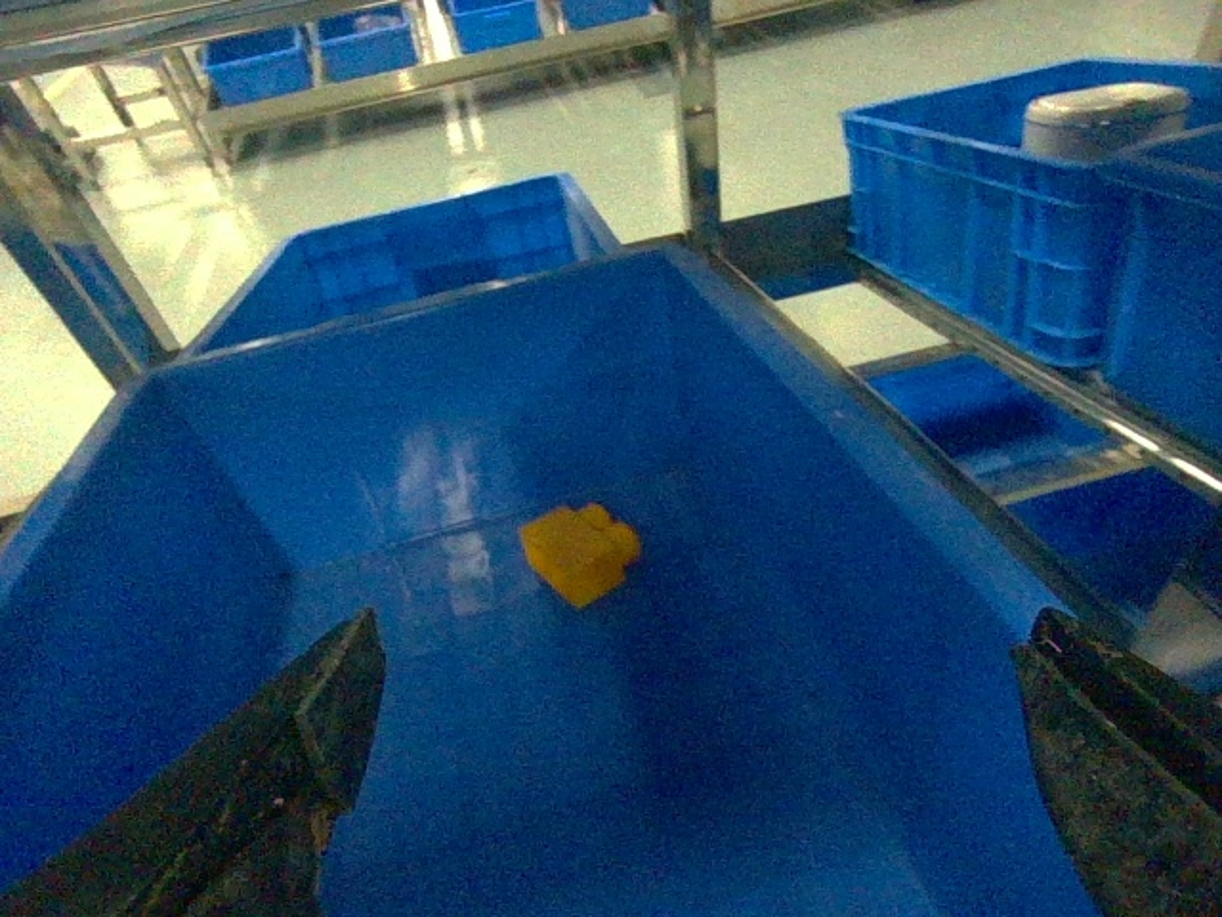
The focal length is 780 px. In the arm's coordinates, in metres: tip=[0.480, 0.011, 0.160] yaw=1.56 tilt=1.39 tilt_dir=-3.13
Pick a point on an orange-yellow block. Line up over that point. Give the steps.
Orange-yellow block: pixel (579, 549)
Spot straight below the gripper: below the image
Offset right in the image: about -0.075 m
Offset up in the image: about 0.269 m
Image right, in the arm's axes = (cos(yaw), sin(yaw)) = (cos(1.56), sin(1.56)) = (0.011, 1.000)
Image up, in the arm's axes = (-sin(yaw), cos(yaw)) = (-1.000, 0.011)
Move = offset right * image right + offset up * image up = -0.075 * (0.011, 1.000) + 0.269 * (-1.000, 0.011) = (-0.270, -0.072) m
New position = tip + move = (0.480, 0.011) + (-0.270, -0.072) = (0.210, -0.061) m
Distance to move = sqrt((-0.270)^2 + (-0.072)^2) = 0.279 m
Lined up before the move (within 0.02 m)? 0.279 >= 0.02, so no
